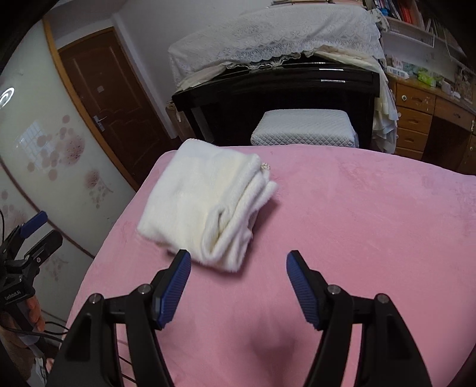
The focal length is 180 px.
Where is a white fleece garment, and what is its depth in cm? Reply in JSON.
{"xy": [204, 204], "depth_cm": 38.7}
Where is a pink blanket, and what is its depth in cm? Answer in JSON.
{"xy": [386, 223], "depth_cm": 35.0}
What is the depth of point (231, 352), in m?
0.296
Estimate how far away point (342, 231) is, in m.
0.385
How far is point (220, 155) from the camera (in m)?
0.474
